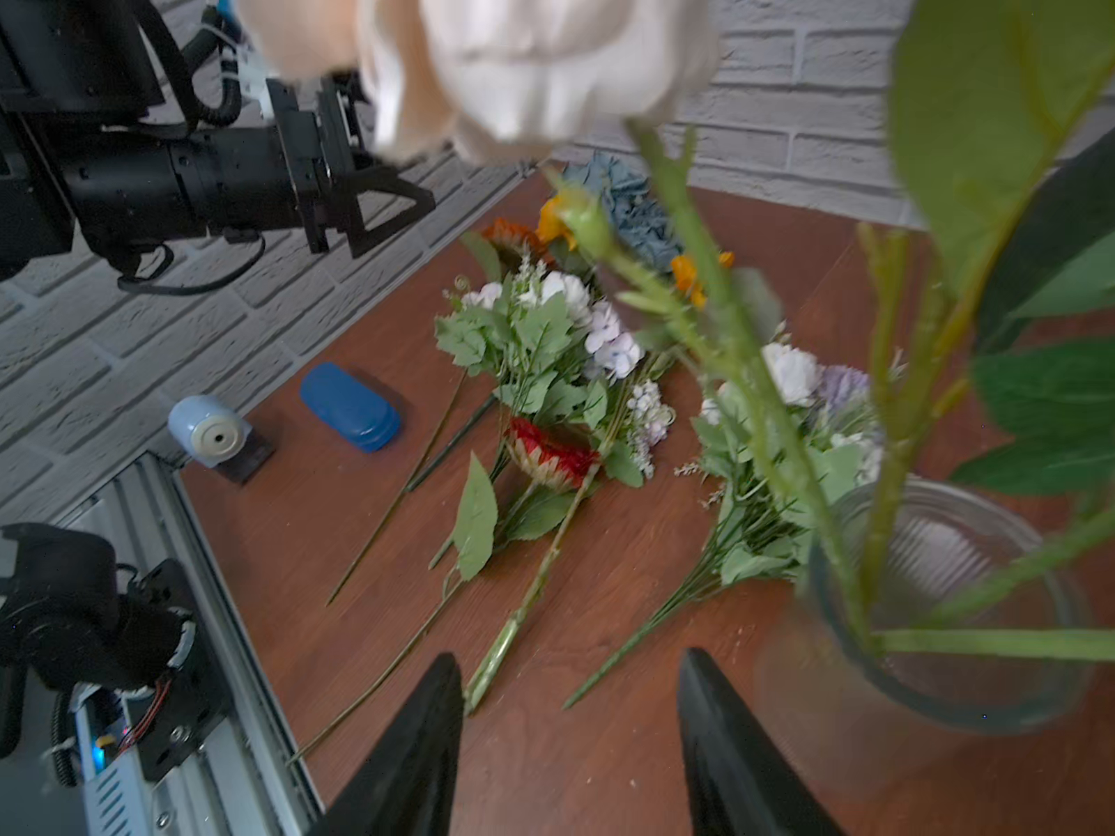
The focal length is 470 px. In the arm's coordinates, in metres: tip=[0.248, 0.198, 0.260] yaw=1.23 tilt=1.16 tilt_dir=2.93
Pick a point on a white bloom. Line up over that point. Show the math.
White bloom: pixel (794, 367)
Going straight down, the gripper lands at: (679, 763)
Gap right in the picture ≈ 0.111 m
Gap up in the picture ≈ 0.187 m
Picture right, in the arm's axes = (cos(yaw), sin(yaw)) = (cos(1.23), sin(1.23)) = (0.334, 0.942)
Picture up, in the arm's axes = (-sin(yaw), cos(yaw)) = (-0.942, 0.334)
Move = gap right · picture right + gap up · picture up = 0.111 · (0.334, 0.942) + 0.187 · (-0.942, 0.334) = (-0.139, 0.167) m
Target = tip + move = (0.248, 0.198) + (-0.139, 0.167) = (0.109, 0.365) m
Distance to move = √((-0.139)² + 0.167²) = 0.217 m
Lined up before moving (within 0.02 m)? 0.217 ≥ 0.02, so no
